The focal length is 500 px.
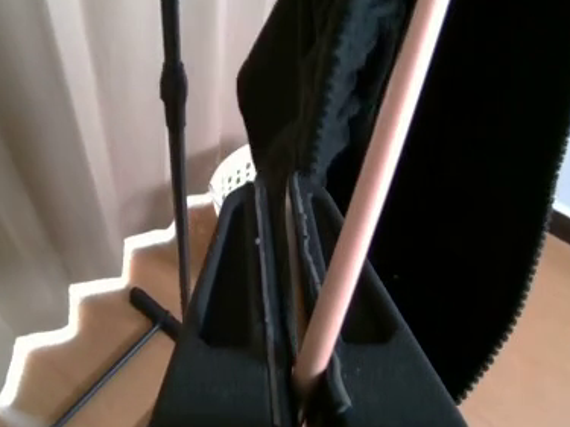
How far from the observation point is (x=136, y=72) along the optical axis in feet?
3.09

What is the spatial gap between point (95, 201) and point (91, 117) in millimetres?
183

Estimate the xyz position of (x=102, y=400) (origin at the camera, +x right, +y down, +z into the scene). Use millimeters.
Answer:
(-428, 438, 1111)

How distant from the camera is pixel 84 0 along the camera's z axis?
789mm

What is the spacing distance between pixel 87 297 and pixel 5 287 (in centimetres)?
31.8

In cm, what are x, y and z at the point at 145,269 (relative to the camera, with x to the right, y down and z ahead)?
(-39.2, 15.7, 134.3)

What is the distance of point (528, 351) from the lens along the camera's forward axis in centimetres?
137.0

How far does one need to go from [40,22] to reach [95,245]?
58.9cm

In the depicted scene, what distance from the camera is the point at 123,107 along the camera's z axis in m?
1.00

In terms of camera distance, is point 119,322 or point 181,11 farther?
point 119,322

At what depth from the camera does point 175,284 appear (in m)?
1.33

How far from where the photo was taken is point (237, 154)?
49.80 inches

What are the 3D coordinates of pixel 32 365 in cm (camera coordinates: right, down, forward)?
(-61.3, 37.0, 113.8)

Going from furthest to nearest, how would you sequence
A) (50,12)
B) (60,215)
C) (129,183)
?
(129,183) → (60,215) → (50,12)

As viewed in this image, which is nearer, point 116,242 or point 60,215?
point 60,215

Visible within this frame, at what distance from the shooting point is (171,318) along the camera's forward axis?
4.038 feet

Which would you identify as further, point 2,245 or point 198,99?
point 198,99

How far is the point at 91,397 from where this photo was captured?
1.11 m

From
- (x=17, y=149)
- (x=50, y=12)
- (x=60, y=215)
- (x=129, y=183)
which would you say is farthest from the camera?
(x=129, y=183)

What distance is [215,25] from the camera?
1044 mm

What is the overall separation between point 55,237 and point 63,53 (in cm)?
48.1

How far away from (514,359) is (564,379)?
0.13m

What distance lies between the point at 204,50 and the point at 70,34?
14.50 inches
